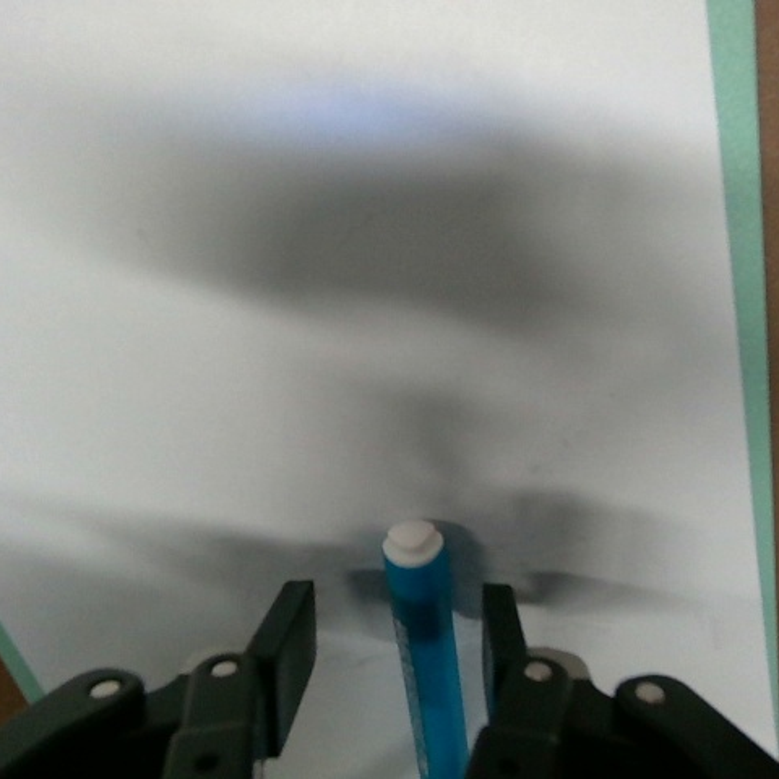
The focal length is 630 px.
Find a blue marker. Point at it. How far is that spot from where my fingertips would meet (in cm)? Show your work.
Where the fingertips would meet: pixel (400, 621), depth ≈ 16.4 cm
Blue marker: pixel (427, 633), depth ≈ 16.0 cm
Ahead = object depth - fingertip depth = 16.0 - 16.4 = -0.4 cm
Right of the fingertips ≈ 0.7 cm
Down from the fingertips ≈ 0.2 cm
Total distance = √(ahead² + right² + down²) = √((-0.4)² + 0.7² + 0.2²) = 0.8 cm
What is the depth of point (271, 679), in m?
0.127
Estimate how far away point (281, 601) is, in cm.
14.6
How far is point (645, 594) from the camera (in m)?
0.172
